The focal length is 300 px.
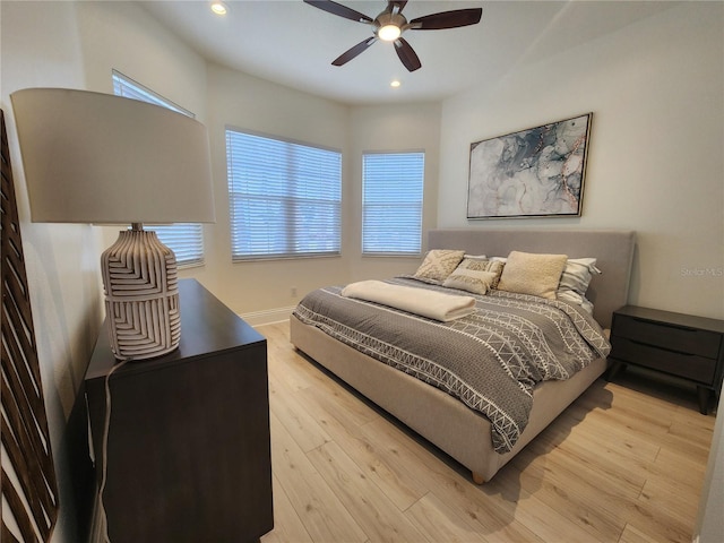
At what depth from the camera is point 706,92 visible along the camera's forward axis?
2105 millimetres

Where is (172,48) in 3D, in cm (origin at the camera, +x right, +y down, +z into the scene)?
(-166, -195, 258)

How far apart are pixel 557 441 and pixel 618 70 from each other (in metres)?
2.95

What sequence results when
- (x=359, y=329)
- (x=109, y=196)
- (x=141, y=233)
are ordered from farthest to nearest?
(x=359, y=329) → (x=141, y=233) → (x=109, y=196)

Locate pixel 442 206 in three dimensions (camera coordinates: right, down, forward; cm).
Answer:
(108, -87, 396)

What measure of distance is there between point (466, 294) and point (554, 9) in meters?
2.26

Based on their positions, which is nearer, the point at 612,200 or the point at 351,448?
the point at 351,448

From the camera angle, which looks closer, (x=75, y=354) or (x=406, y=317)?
(x=75, y=354)

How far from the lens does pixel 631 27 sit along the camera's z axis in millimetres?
2373

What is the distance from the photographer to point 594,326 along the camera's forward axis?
7.13 ft

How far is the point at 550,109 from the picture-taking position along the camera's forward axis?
289cm

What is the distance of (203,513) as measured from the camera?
0.96m

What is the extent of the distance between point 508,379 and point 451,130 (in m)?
3.30

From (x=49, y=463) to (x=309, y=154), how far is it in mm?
3673

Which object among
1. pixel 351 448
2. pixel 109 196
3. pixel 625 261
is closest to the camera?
pixel 109 196

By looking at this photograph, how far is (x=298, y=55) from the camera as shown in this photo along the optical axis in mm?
2824

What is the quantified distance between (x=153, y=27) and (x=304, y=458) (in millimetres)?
3372

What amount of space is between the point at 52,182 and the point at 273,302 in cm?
323

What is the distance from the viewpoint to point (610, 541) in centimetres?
118

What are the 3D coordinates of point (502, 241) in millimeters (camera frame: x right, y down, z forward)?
(1499, -319, 3148)

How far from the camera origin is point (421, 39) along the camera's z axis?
2.53 m

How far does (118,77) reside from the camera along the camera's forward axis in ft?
7.18

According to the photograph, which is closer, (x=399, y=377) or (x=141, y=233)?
(x=141, y=233)
